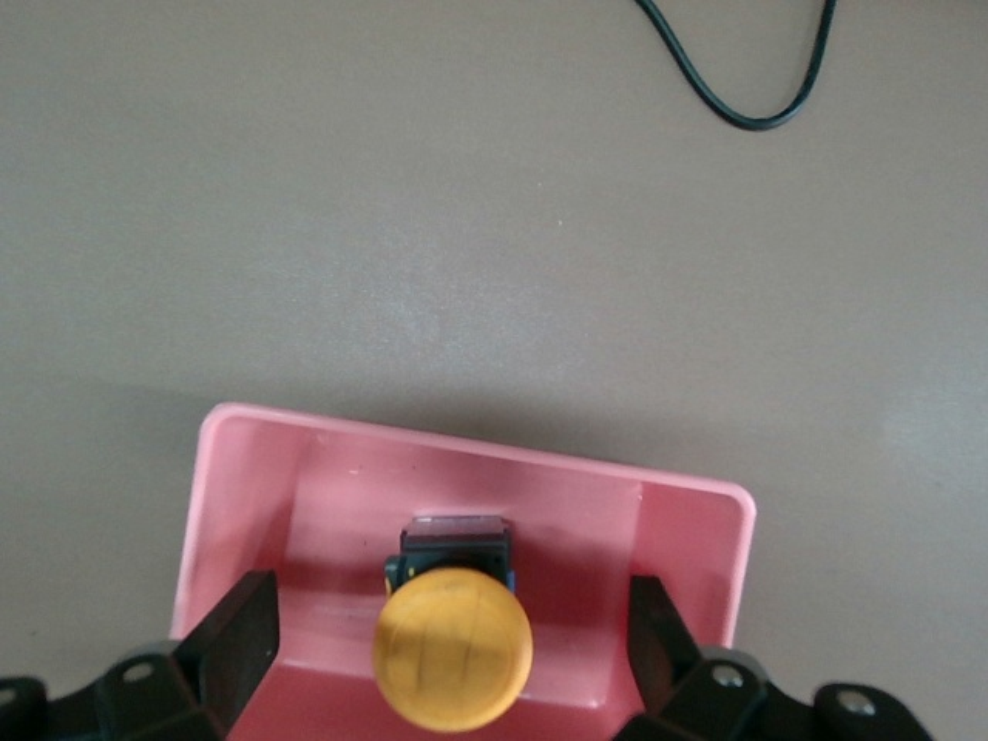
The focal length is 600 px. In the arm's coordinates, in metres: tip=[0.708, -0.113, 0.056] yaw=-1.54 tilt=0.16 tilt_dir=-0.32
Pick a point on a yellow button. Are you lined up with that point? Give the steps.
Yellow button: at (454, 632)
Going straight down, the gripper lands at: (458, 590)
Error right in the picture ≈ 0.000 m
Error up in the picture ≈ -0.002 m
Picture right, in the arm's axes = (cos(yaw), sin(yaw)) = (cos(-1.54), sin(-1.54)) = (0.031, -1.000)
Picture up, in the arm's axes = (-sin(yaw), cos(yaw)) = (1.000, 0.031)
Move = error right × picture right + error up × picture up = 0.000 × (0.031, -1.000) + (-0.002) × (1.000, 0.031) = (-0.002, 0.000) m
Target = tip + move = (0.708, -0.113) + (-0.002, 0.000) = (0.706, -0.113) m
Length of the move = √((-0.002)² + 0.000²) = 0.002 m
Lined up (within 0.02 m)? 0.002 < 0.02, so yes
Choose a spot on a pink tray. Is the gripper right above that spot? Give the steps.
Pink tray: at (306, 497)
Going straight down, the gripper lands at: (458, 590)
Error right in the picture ≈ -0.055 m
Error up in the picture ≈ 0.017 m
Picture right, in the arm's axes = (cos(yaw), sin(yaw)) = (cos(-1.54), sin(-1.54)) = (0.031, -1.000)
Picture up, in the arm's axes = (-sin(yaw), cos(yaw)) = (1.000, 0.031)
Move = error right × picture right + error up × picture up = -0.055 × (0.031, -1.000) + 0.017 × (1.000, 0.031) = (0.015, 0.056) m
Target = tip + move = (0.708, -0.113) + (0.015, 0.056) = (0.723, -0.057) m
Length of the move = √(0.015² + 0.056²) = 0.058 m
Lined up (within 0.02 m)? 0.058 ≥ 0.02, so no
